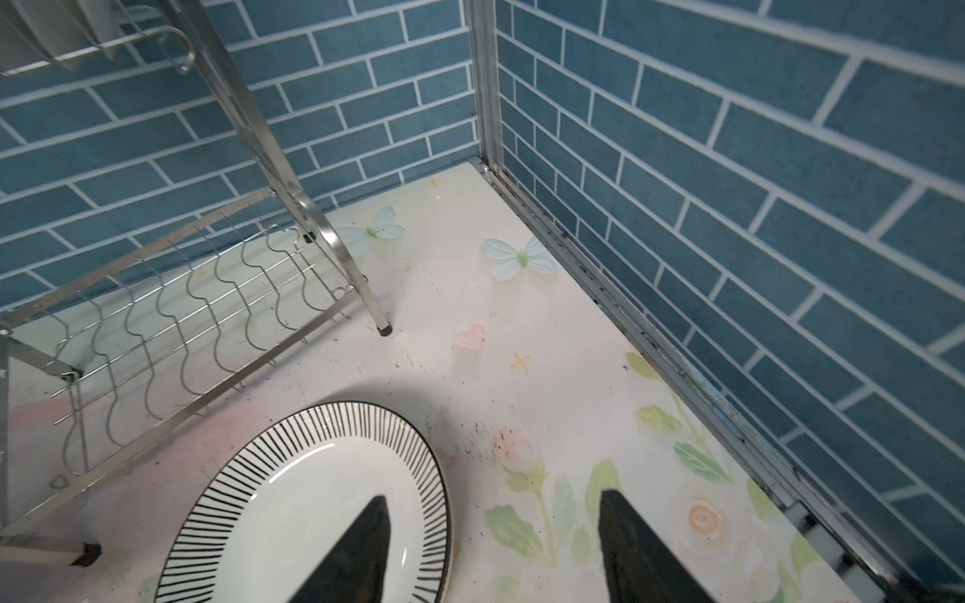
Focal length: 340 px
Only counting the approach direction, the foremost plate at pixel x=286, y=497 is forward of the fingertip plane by 0.137 meters.
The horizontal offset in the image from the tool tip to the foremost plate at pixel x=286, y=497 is 0.181 meters to the left.
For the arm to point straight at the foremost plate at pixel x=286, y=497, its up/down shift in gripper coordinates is 0.184 meters down.
